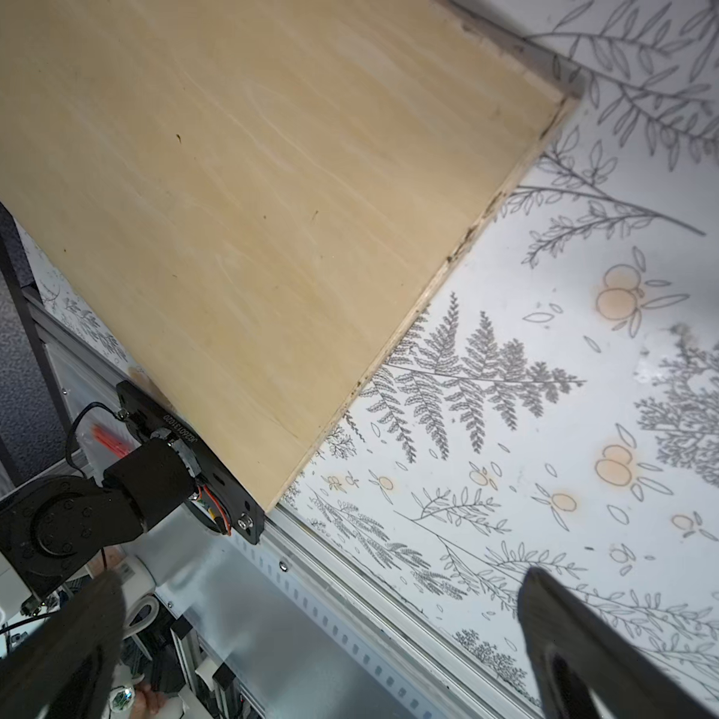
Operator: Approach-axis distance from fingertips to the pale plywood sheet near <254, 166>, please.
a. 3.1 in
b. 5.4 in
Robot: b
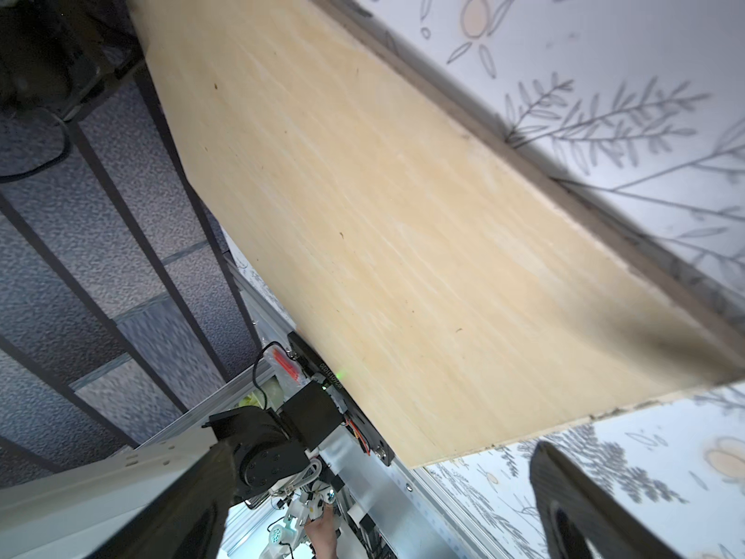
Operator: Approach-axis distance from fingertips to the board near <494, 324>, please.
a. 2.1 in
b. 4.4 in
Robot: a
